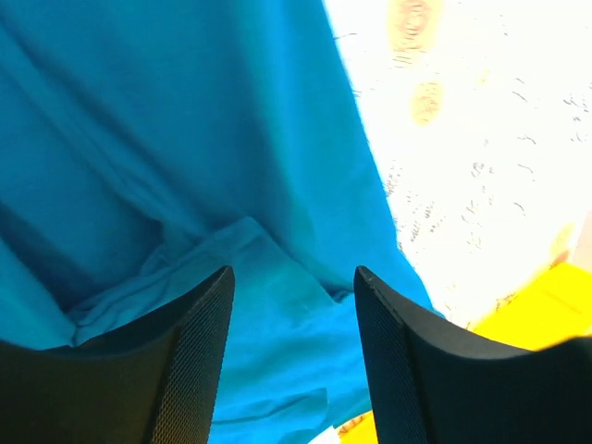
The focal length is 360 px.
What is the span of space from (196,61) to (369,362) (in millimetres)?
110

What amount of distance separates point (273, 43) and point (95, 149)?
0.07 meters

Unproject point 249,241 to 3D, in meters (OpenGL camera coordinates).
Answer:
(-0.020, -0.007, -0.153)

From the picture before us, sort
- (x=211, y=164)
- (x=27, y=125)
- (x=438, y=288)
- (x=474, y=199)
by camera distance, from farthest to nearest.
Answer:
(x=438, y=288) → (x=474, y=199) → (x=211, y=164) → (x=27, y=125)

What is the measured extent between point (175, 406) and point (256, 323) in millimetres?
100

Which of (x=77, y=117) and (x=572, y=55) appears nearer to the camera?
(x=77, y=117)

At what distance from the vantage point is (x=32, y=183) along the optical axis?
4.36 inches

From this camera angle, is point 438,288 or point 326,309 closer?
point 326,309

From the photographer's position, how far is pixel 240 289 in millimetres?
163

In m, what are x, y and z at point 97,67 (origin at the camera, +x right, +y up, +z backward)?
(-0.057, 0.046, -0.103)

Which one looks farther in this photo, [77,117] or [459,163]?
[459,163]

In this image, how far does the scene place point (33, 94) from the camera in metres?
0.10

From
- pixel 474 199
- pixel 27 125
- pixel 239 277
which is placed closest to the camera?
pixel 27 125

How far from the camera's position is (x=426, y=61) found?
167 mm

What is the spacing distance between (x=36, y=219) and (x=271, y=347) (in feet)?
0.41

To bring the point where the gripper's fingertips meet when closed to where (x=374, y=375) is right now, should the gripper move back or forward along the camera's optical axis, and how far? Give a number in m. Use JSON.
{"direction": "back", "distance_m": 0.040}

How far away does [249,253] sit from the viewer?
0.512ft

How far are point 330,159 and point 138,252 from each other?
86 millimetres

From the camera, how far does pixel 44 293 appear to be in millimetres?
117

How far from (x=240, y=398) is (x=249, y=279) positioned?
0.08 meters

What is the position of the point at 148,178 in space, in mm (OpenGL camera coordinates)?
(-50, 16, -123)

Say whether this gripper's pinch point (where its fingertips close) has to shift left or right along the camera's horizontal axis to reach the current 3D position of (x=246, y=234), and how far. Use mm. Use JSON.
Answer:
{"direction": "left", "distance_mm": 19}

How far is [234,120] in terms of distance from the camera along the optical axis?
0.414 ft

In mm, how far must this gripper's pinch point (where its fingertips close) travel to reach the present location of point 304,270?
27

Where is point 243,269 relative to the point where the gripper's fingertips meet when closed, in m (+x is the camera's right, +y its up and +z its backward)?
(-0.022, 0.000, -0.009)

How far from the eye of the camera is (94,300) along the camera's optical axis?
135 mm

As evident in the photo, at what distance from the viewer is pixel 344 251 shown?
18.8 centimetres
